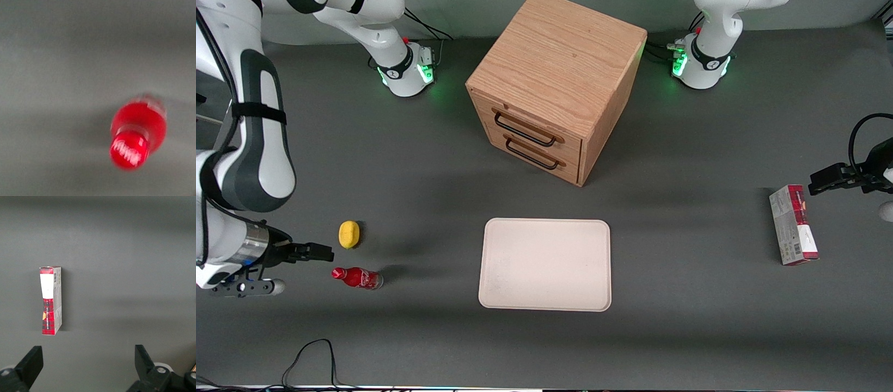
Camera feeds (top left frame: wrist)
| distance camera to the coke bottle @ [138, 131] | 0.211 m |
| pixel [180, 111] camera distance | 0.365 m |
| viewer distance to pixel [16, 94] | 0.406 m |
